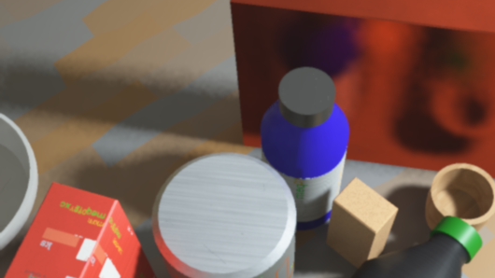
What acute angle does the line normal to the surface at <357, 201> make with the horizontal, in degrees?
90
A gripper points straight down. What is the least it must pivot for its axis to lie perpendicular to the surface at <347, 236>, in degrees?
90
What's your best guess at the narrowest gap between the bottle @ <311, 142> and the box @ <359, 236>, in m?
0.010
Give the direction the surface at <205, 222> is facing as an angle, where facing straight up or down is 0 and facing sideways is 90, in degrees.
0
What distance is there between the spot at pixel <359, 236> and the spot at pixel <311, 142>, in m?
0.072
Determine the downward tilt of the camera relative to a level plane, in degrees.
59
